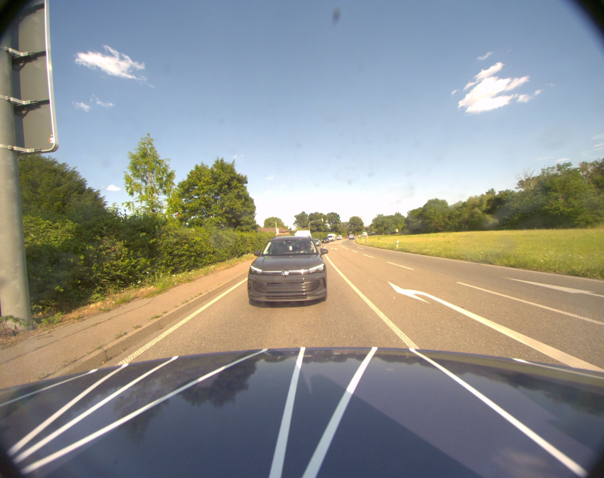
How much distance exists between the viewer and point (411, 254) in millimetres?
17142

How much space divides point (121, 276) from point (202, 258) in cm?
473

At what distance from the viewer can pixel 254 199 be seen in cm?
3281

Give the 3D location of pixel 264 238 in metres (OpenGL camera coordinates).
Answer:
(-4.26, 0.28, -23.57)

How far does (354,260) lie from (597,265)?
10257 mm

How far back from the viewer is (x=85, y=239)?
5212mm

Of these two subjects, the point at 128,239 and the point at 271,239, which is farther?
the point at 271,239

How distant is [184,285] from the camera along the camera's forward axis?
7.39 m

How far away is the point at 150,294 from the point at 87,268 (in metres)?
1.52

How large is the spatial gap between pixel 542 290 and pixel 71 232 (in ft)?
40.0

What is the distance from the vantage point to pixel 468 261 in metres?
11.7

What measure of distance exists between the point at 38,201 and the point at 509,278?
2102 centimetres

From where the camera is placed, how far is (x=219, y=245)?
1344 centimetres

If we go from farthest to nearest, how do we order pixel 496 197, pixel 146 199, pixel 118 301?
pixel 496 197 → pixel 146 199 → pixel 118 301

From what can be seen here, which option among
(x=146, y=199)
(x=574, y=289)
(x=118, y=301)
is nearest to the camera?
(x=118, y=301)

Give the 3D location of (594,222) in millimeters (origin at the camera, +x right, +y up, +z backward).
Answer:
(50497, 3207, -36775)

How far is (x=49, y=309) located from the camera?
441cm

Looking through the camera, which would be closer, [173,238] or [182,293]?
[182,293]

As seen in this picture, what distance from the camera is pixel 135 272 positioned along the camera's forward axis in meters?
6.59

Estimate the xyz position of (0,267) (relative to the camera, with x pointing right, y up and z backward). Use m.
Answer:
(-4.81, -0.41, -3.37)

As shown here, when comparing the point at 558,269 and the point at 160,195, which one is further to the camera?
the point at 160,195

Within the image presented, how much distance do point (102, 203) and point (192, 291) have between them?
12.8 metres

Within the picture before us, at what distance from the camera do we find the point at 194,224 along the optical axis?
22316 millimetres
